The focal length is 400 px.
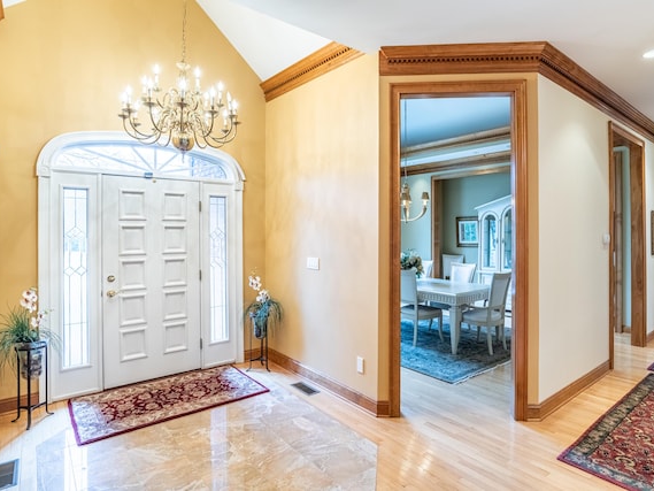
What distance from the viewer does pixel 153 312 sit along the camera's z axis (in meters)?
4.05

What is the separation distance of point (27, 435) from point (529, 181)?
420 cm

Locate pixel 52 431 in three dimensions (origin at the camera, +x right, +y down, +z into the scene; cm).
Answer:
(-203, 138, 301)

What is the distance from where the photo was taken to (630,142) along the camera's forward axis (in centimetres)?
474

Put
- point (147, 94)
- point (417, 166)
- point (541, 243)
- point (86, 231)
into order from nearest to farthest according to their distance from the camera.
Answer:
1. point (147, 94)
2. point (541, 243)
3. point (86, 231)
4. point (417, 166)

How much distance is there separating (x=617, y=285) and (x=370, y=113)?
16.0 feet

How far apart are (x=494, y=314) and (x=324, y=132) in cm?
302

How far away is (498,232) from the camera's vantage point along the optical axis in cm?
736

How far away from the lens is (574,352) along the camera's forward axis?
3519 mm

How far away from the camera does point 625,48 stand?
305 cm

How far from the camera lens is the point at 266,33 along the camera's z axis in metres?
4.03

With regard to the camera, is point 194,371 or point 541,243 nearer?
point 541,243

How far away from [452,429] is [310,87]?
328 cm

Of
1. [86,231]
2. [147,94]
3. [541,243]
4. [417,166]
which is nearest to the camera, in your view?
[147,94]

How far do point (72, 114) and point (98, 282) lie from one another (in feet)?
4.96

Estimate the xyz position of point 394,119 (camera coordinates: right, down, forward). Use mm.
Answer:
(539, -1002, 3147)

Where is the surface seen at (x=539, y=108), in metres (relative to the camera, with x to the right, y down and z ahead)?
(1.67, -1.07, 3.08)

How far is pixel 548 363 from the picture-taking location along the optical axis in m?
3.19

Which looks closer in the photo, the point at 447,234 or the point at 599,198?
the point at 599,198

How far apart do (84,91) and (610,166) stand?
5218 mm

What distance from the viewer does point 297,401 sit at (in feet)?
11.5

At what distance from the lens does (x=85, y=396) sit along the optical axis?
11.9 ft

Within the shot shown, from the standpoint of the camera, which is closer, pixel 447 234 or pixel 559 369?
pixel 559 369
